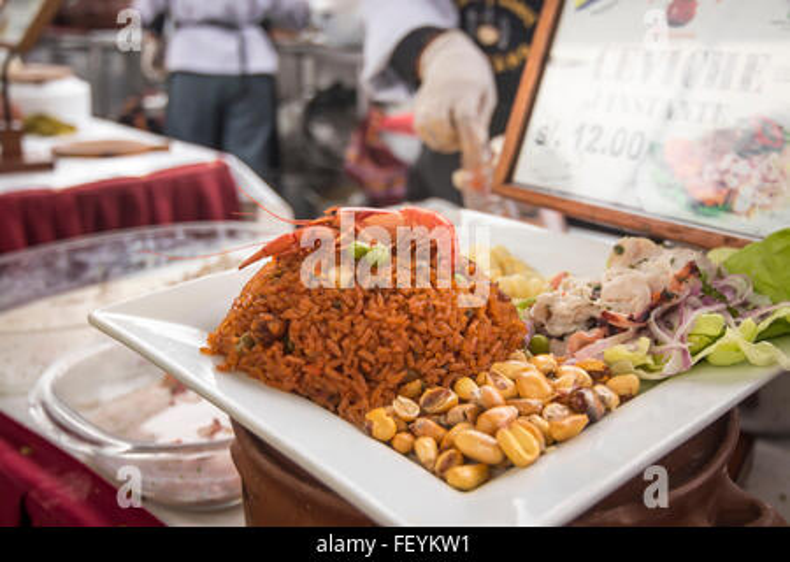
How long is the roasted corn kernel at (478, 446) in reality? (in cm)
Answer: 1.7
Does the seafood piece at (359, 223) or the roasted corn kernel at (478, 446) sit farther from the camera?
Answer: seafood piece
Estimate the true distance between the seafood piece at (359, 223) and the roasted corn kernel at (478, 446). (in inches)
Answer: 4.1
